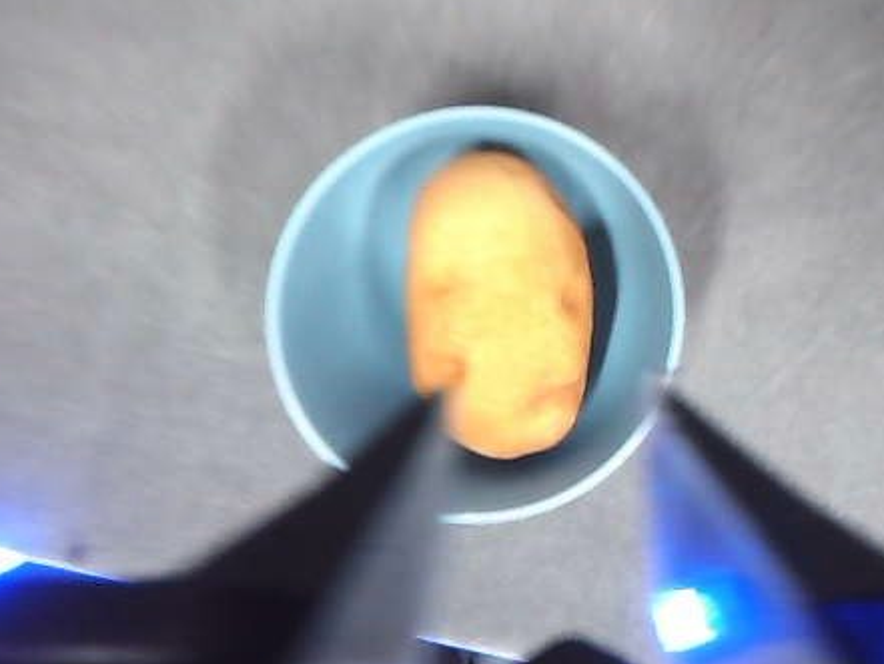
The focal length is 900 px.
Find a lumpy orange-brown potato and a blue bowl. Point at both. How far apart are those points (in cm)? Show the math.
Lumpy orange-brown potato: pixel (498, 265), depth ≈ 25.7 cm
Blue bowl: pixel (337, 269), depth ≈ 28.1 cm
Offset across the image ≈ 5.2 cm
Depth offset = 28.1 − 25.7 = 2.4 cm
Distance = √(offset across the image² + depth offset²) = √(5.2² + 2.4²) = 5.7 cm
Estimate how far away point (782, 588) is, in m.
0.079
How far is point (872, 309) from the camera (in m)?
0.331
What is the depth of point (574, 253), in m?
0.271
